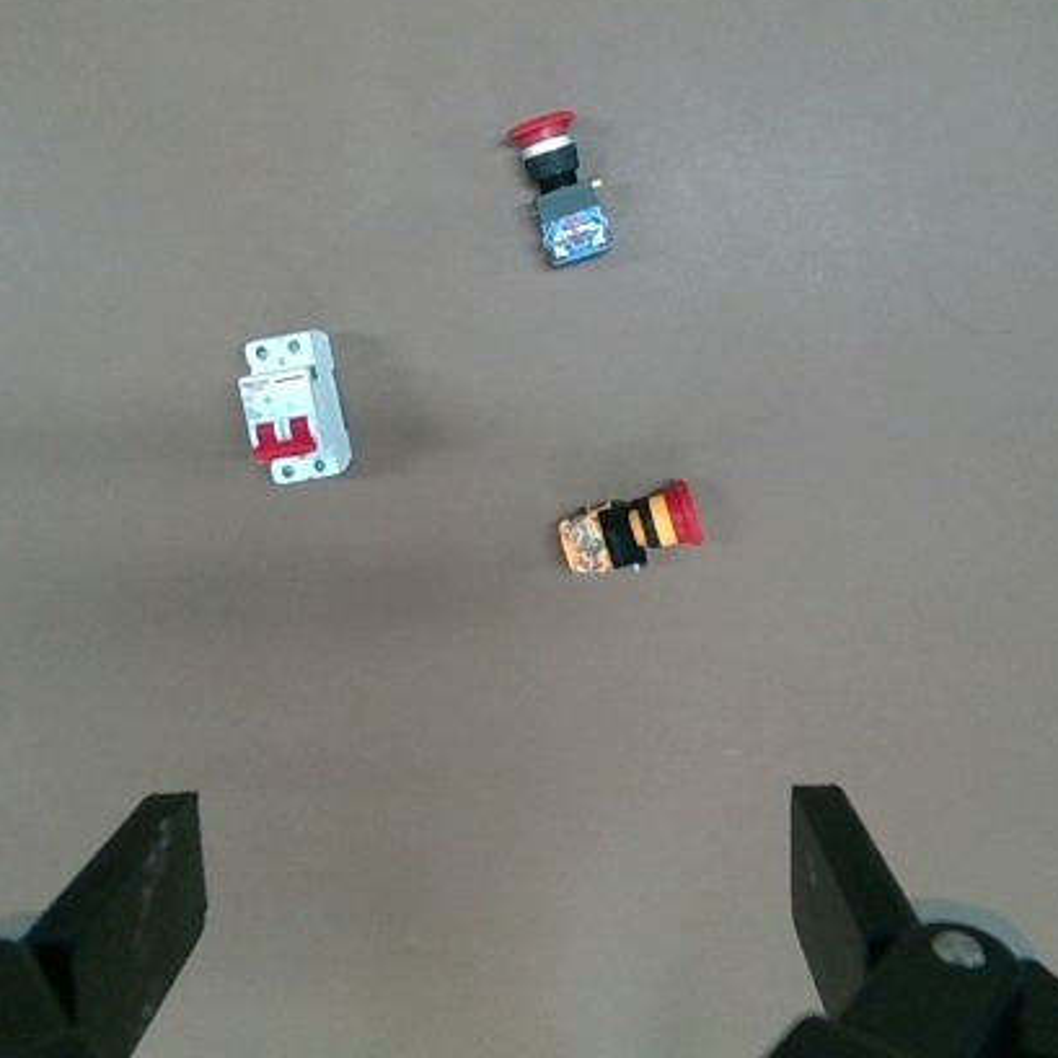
Input: In top-left-origin pixel coordinates, is the y of the orange-banded switch at (624,531) minus the y of the red push button at (562,195) negative or positive?
Output: Positive.
Input: On a slide of this picture viewed from its reverse side, which way from the orange-banded switch at (624,531) is the circuit breaker at (291,404), left or right?
Output: Right.
Input: If a level laser beam moves upward across the image from its bottom, which of the circuit breaker at (291,404) or the red push button at (562,195) does it cross first?
Output: The circuit breaker.
Input: To push the circuit breaker at (291,404) away from the red push button at (562,195), should I put my hand on the right or left side of the circuit breaker at (291,404), as seen from the camera?
Output: Right.
